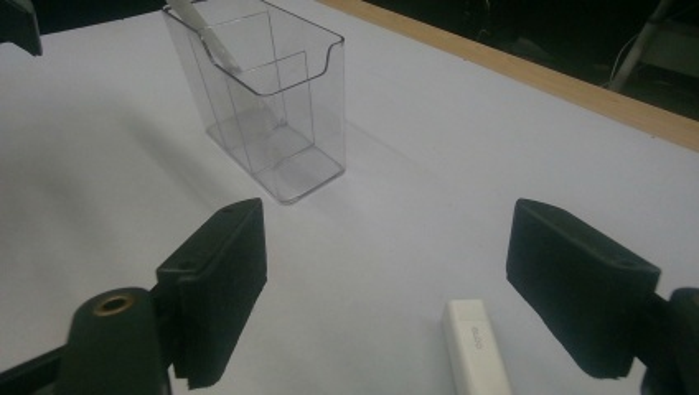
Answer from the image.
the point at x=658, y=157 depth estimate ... 0.294m
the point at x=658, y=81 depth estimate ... 1.541m
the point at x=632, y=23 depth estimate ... 1.383m
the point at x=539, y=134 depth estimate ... 0.315m
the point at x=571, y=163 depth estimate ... 0.288m
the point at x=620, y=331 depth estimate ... 0.068m
